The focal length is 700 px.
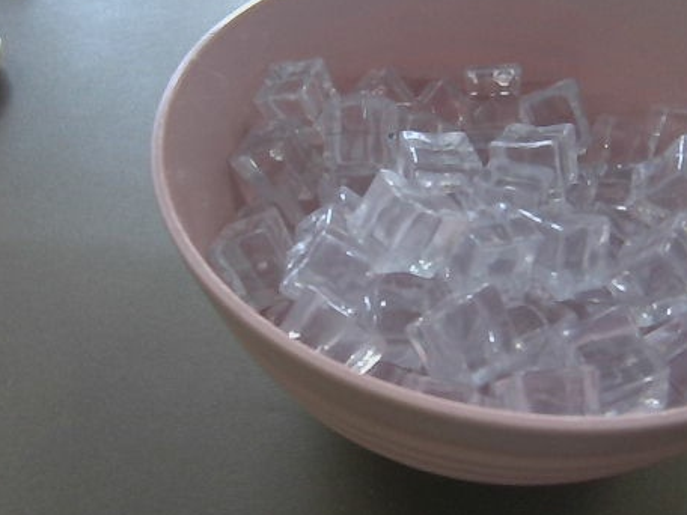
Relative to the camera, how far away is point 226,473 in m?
0.231

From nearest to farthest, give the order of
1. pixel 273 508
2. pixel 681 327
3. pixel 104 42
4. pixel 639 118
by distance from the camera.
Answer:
pixel 681 327, pixel 273 508, pixel 639 118, pixel 104 42

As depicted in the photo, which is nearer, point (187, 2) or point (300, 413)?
point (300, 413)

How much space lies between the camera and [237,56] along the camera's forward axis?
232 millimetres

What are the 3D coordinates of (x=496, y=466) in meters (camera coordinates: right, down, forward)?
(0.035, 0.048, 0.159)

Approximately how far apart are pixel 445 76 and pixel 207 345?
0.141m

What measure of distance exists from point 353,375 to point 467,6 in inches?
7.23

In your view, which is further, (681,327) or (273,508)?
(273,508)

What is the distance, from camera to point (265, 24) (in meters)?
0.241

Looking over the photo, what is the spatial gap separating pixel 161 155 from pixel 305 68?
0.264 feet

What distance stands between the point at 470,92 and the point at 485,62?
0.044 ft

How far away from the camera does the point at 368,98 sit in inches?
10.36

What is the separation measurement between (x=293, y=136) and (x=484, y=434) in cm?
13.9

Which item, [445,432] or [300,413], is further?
[300,413]

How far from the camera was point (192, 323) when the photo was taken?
0.885 feet

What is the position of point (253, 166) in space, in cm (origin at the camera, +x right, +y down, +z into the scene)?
(-3.0, -3.1, 23.8)

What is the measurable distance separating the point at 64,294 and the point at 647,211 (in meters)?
0.216

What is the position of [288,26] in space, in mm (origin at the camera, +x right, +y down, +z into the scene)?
(-19, -81, 248)

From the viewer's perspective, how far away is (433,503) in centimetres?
22.6

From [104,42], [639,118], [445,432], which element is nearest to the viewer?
[445,432]

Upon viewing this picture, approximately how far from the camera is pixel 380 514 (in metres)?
0.223

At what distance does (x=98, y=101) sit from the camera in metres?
0.353

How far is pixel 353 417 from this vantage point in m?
0.161
